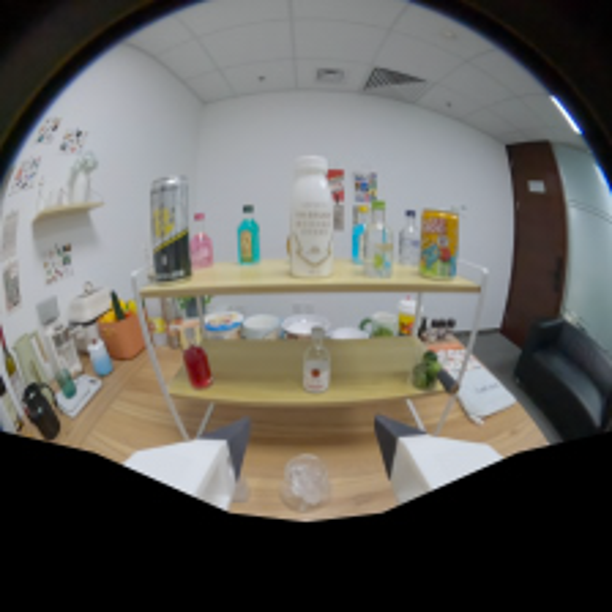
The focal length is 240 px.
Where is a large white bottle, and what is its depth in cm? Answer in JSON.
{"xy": [312, 217], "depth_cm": 25.6}
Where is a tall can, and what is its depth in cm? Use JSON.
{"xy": [170, 228], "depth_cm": 25.4}
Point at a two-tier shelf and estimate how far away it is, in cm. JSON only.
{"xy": [312, 285], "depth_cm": 26.5}
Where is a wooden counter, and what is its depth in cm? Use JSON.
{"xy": [143, 411], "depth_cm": 45.3}
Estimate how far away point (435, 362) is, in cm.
32.4
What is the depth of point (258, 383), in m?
0.361
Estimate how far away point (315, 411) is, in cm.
50.8
